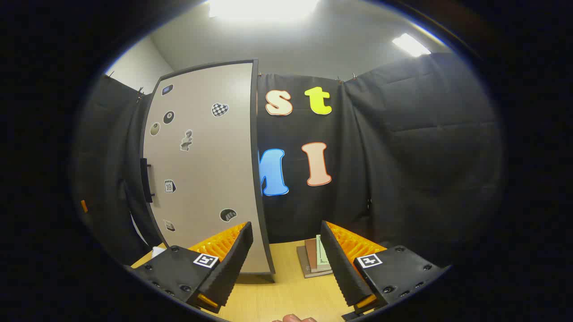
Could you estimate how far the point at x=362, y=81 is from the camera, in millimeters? 778mm
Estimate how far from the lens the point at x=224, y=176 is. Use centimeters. 34.6cm
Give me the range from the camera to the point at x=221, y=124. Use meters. 0.345m
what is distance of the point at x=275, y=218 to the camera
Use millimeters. 1006mm
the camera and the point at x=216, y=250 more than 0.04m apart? Yes
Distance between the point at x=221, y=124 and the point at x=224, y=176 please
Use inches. 6.2in
